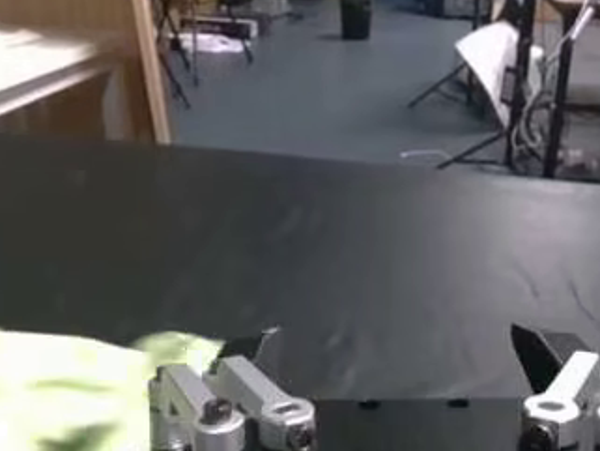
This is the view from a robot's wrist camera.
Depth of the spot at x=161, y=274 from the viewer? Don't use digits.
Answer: Forty-four centimetres
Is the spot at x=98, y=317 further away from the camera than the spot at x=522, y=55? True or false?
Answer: False
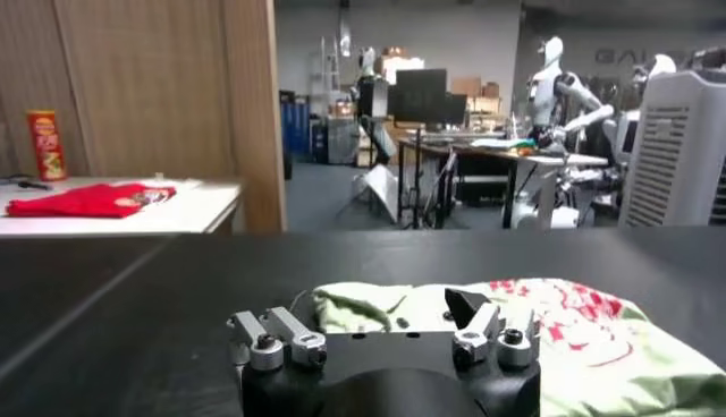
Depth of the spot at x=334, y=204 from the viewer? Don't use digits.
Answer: Three hundred ninety-six centimetres
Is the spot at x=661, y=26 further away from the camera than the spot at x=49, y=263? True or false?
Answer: True
